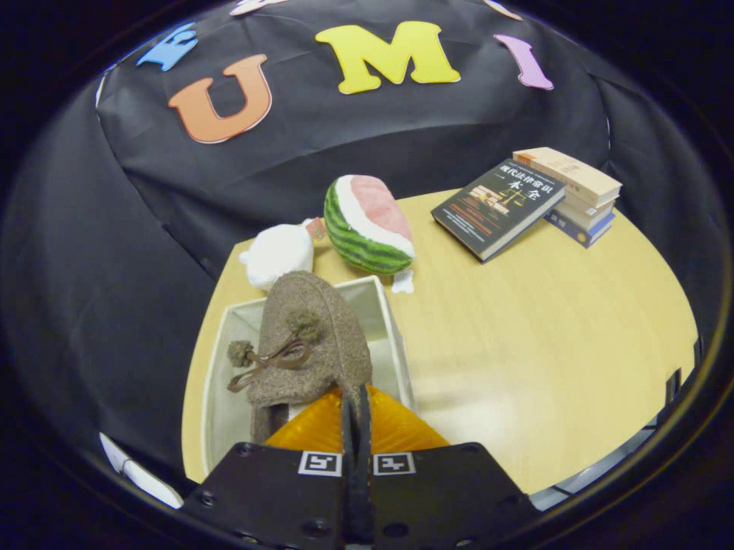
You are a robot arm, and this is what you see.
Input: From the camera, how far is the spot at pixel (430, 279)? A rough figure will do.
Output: The spot at pixel (430, 279) sits about 0.43 metres away.
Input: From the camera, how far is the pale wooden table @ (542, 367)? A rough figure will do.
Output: The pale wooden table @ (542, 367) sits about 0.25 metres away.
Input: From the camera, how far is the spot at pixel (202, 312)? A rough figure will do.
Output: The spot at pixel (202, 312) sits about 0.82 metres away.
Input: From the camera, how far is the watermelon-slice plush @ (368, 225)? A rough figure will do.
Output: The watermelon-slice plush @ (368, 225) sits about 0.39 metres away.
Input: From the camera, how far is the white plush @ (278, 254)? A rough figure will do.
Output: The white plush @ (278, 254) sits about 0.42 metres away.
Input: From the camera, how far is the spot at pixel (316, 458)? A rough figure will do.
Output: The spot at pixel (316, 458) sits about 0.06 metres away.
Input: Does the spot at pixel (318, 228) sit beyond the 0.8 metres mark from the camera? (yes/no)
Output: no
